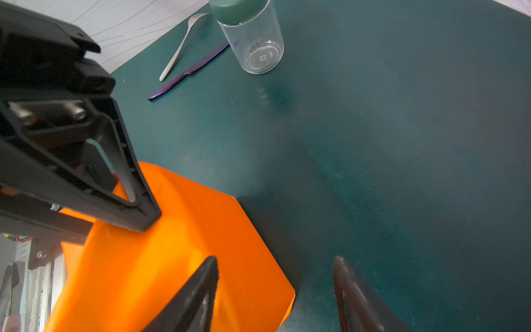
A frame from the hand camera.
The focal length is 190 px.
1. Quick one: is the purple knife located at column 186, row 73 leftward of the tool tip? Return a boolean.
True
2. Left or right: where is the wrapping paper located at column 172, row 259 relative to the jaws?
Left.
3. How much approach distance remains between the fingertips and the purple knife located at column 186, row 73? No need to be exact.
37 centimetres.
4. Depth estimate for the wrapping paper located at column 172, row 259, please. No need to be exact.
11 centimetres.
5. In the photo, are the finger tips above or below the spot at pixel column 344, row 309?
Above.
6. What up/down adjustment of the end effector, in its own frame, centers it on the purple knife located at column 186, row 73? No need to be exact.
Up 7 centimetres.
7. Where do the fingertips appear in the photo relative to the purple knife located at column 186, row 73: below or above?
Below.
